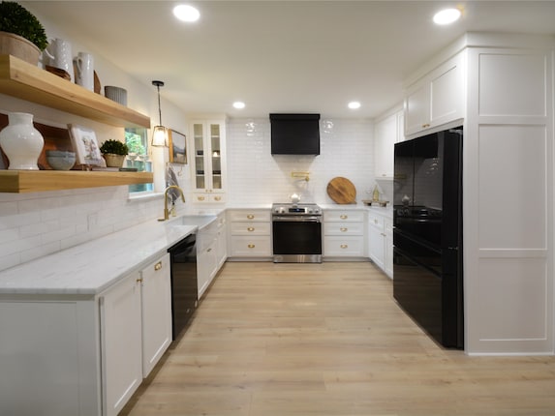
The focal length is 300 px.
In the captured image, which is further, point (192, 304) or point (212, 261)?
point (212, 261)

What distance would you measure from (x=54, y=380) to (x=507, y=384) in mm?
2567

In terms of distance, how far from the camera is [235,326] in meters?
2.76

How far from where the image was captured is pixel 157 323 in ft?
6.73

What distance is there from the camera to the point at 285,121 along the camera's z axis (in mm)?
4883

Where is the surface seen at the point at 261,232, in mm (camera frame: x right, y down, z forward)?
(-263, 397, 4875)

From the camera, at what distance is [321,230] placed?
4760mm

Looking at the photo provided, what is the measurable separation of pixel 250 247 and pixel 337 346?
268cm

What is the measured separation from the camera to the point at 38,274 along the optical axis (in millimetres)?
1519

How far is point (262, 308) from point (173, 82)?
8.36ft

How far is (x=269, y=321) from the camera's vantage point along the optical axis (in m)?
2.85

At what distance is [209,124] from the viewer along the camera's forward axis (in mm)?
4858

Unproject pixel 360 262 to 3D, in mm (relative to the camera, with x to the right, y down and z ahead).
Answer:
(1320, 868, 4818)

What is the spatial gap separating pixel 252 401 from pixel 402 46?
2.75 meters

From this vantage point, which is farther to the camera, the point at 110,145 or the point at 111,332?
the point at 110,145

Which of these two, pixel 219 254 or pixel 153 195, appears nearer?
pixel 153 195

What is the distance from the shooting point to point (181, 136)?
4.46m

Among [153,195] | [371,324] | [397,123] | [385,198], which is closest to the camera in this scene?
[371,324]

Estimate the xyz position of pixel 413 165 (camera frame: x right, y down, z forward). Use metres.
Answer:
(1.19, -0.37, 2.67)

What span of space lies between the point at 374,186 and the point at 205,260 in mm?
3306

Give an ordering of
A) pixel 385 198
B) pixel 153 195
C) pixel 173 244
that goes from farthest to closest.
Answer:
pixel 385 198 → pixel 153 195 → pixel 173 244

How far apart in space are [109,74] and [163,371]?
2.42 m

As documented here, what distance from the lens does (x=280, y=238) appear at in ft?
15.6
